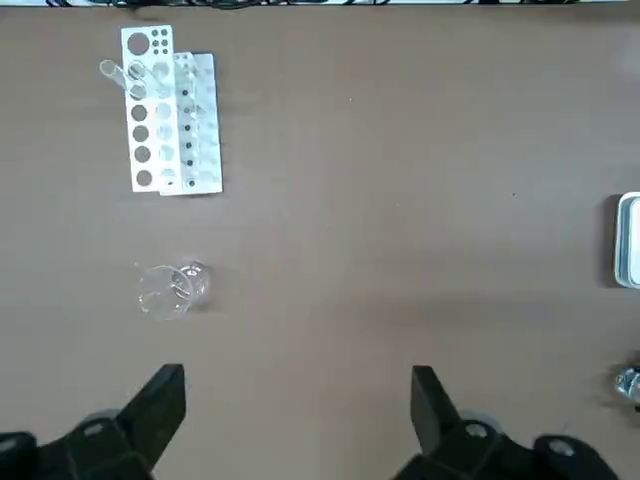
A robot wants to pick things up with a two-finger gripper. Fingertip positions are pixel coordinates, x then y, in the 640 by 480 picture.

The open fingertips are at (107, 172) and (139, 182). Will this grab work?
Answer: No

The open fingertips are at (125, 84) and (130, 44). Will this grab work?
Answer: No

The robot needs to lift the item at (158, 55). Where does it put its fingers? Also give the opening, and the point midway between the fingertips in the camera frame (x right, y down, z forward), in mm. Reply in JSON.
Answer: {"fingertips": [[117, 55], [121, 93]], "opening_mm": 47, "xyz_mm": [-255, -216, 485]}

